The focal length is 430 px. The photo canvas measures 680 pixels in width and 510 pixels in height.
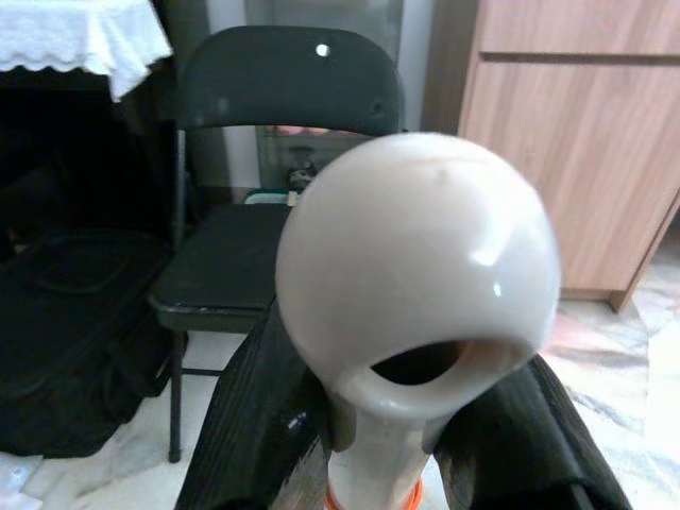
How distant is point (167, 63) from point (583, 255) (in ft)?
3.729

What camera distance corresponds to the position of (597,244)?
3.611 feet

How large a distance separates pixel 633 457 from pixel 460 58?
35.59 inches

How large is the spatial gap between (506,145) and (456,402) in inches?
39.28

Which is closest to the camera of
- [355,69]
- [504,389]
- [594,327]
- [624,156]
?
[504,389]

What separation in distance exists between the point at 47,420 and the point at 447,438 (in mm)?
941

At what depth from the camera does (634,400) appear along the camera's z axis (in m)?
0.985

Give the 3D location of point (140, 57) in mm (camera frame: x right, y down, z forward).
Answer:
(-421, -402, 884)

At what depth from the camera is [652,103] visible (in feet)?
2.966

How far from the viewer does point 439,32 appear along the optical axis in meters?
1.183

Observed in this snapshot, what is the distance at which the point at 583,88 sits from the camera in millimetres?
892

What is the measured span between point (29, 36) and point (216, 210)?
44.1cm

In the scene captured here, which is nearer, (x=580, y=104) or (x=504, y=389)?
(x=504, y=389)

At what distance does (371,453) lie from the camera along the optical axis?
0.076 m

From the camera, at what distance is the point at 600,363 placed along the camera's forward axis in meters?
1.069

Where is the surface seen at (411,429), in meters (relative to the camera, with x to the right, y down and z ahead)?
(0.010, 0.027, 0.066)

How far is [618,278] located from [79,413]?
130.4 centimetres

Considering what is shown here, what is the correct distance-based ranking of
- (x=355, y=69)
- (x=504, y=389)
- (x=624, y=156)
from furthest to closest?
(x=624, y=156) > (x=355, y=69) > (x=504, y=389)

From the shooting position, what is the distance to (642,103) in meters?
0.905

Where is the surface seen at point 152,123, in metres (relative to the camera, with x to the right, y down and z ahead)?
(-0.434, -0.292, 0.969)

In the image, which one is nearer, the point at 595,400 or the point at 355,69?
the point at 355,69

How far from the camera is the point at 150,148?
97.1 centimetres
